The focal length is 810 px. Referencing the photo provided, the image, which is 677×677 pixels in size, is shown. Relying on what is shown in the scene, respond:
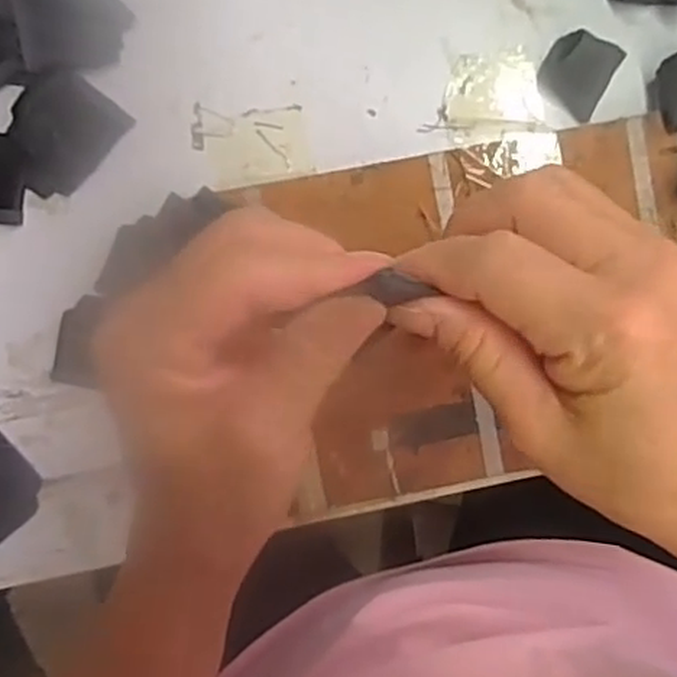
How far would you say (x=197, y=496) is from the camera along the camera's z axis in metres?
0.23

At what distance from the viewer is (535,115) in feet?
1.44

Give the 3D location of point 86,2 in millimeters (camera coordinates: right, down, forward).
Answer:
(-132, -180, 458)

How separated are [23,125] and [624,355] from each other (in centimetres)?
38.4

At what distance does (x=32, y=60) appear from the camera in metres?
0.46

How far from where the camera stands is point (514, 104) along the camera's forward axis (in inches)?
17.40

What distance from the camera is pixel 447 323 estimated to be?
8.87 inches

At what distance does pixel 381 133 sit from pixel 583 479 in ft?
0.93

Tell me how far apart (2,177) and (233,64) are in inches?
5.50

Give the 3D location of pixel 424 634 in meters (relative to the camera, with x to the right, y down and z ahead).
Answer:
(0.041, 0.139, 0.378)

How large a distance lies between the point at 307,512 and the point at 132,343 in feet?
0.81

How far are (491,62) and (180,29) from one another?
0.17 metres

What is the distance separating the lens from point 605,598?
44.5cm

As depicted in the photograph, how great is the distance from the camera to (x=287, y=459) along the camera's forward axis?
22.5cm

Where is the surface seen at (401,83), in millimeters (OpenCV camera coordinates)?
(36, -142, 451)

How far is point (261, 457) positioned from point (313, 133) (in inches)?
10.81

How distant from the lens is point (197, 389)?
21.8 centimetres

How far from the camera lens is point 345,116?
453 mm
